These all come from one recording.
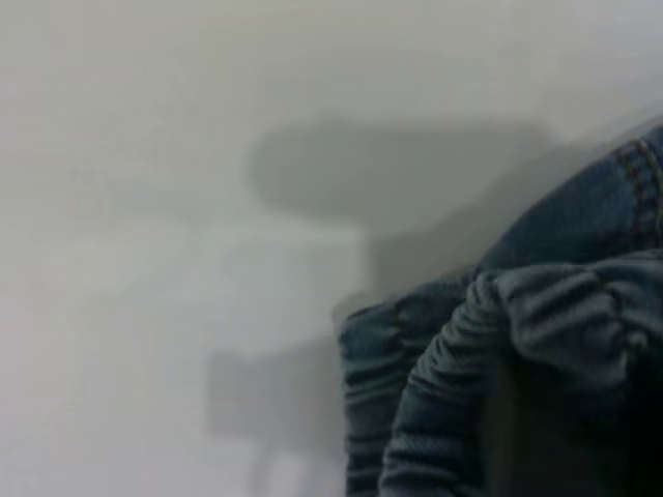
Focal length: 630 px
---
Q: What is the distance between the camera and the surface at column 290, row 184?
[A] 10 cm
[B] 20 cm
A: B
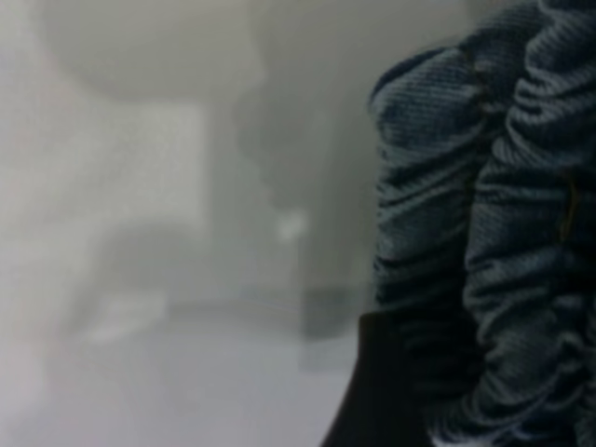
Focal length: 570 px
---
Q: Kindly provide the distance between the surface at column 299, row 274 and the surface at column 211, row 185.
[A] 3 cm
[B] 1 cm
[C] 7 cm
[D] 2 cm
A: A
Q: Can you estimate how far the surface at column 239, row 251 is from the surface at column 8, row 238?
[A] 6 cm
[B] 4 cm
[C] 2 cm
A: A
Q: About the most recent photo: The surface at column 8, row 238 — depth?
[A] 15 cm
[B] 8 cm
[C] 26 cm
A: A
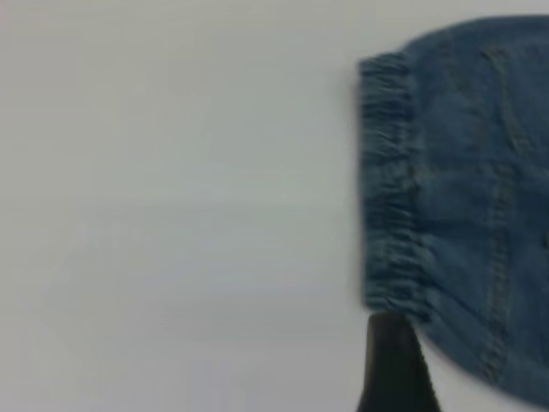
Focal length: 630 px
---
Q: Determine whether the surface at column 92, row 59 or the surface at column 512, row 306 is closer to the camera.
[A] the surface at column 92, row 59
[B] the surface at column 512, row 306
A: B
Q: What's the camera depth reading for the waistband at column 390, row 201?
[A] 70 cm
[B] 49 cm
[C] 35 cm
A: B
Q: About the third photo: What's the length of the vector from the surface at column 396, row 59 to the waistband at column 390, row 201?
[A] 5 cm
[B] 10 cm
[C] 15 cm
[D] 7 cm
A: C
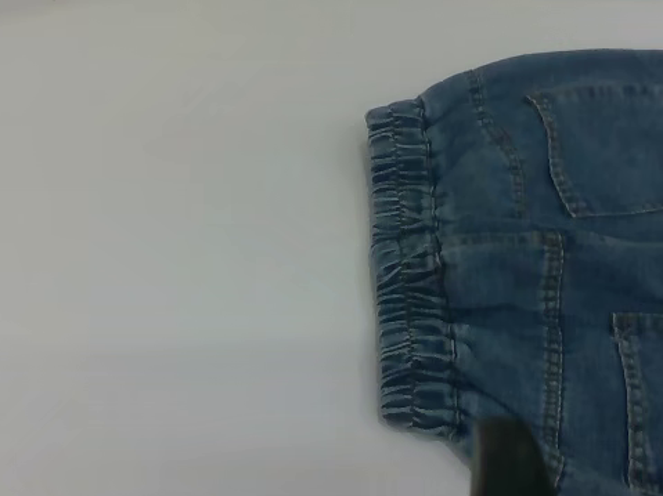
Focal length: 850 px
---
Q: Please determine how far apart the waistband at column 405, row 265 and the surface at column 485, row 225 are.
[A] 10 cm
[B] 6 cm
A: B
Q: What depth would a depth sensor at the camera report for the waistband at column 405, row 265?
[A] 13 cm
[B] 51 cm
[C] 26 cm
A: B
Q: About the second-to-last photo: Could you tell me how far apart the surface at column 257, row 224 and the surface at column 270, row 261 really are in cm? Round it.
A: 3 cm
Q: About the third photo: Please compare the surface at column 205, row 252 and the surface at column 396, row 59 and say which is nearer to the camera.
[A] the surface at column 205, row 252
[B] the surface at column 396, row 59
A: A
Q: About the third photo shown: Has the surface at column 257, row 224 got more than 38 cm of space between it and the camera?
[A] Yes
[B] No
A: A
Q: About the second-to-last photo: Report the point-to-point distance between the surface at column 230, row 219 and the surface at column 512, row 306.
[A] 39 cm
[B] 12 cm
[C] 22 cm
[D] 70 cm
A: C
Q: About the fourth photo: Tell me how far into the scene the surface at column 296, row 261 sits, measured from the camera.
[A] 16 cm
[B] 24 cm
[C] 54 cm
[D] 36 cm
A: C
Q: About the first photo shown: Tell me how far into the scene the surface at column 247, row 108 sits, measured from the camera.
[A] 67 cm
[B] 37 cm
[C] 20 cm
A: C
